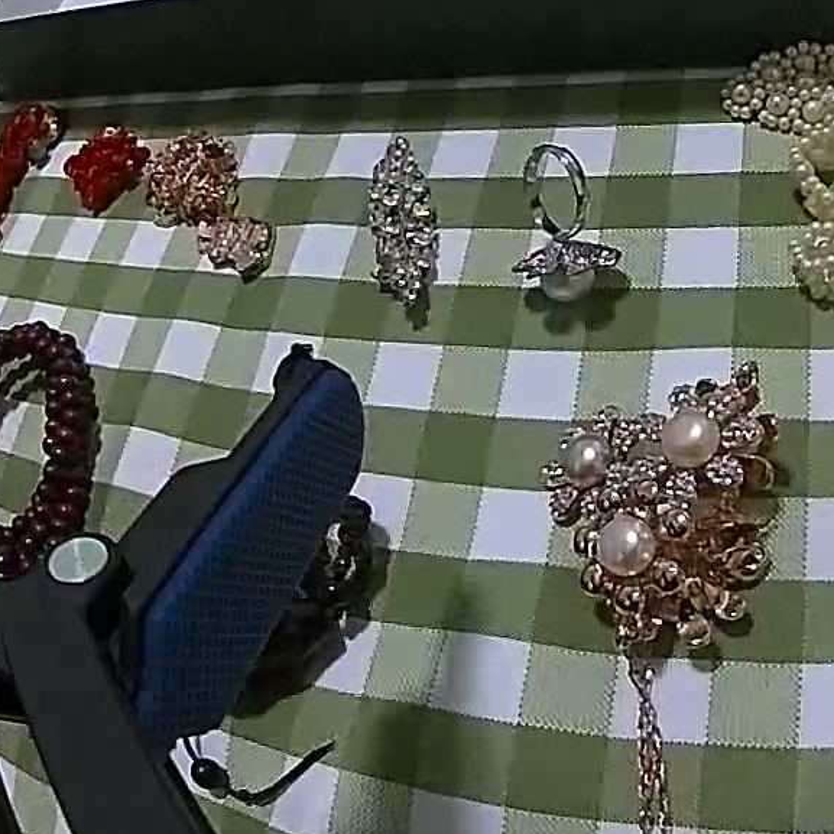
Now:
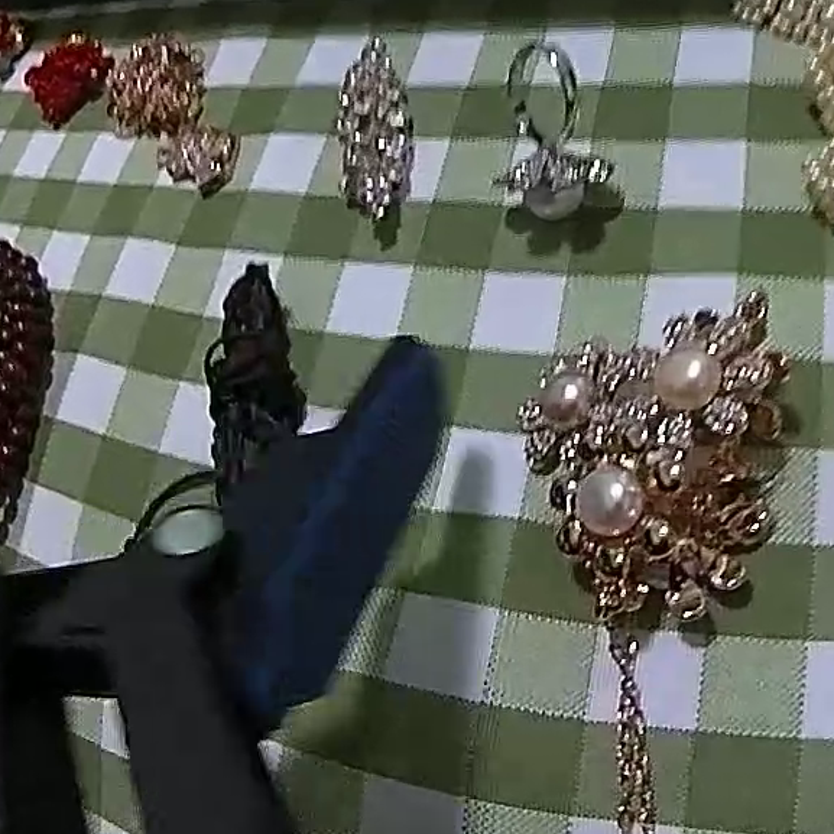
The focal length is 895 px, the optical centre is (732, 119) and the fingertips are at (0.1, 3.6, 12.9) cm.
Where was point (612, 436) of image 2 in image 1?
[627, 491]
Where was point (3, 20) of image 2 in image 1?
[37, 110]
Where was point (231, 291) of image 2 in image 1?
[279, 369]
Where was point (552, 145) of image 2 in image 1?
[565, 234]
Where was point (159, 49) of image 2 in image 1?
[194, 144]
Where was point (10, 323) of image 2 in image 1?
[58, 394]
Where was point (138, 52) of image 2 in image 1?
[173, 146]
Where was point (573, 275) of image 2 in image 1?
[587, 350]
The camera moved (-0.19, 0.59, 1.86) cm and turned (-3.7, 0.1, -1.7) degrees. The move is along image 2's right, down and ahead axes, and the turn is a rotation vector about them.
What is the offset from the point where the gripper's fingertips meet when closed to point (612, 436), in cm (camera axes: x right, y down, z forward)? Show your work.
Match in image 1: (627, 491)
Lens distortion: too large to triangulate
Depth by eye ≈ 11.7 cm
Right of the camera ≈ -1.6 cm
Down from the camera ≈ 4.4 cm
Offset = (right, down, depth) - fingertips = (-1.6, 4.4, 11.7) - (0.1, 3.6, 12.9) = (-1.7, 0.8, -1.2) cm
Would the fingertips close on that exact spot? yes
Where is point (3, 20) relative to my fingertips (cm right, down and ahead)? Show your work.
Match in image 1: (37, 110)
Lens distortion: too large to triangulate
Depth by eye ≈ 19.9 cm
Right of the camera ≈ -21.7 cm
Down from the camera ≈ -2.9 cm
Offset = (right, down, depth) - fingertips = (-21.7, -2.9, 19.9) - (0.1, 3.6, 12.9) = (-21.8, -6.5, 7.0) cm
Would the fingertips close on that exact spot? no
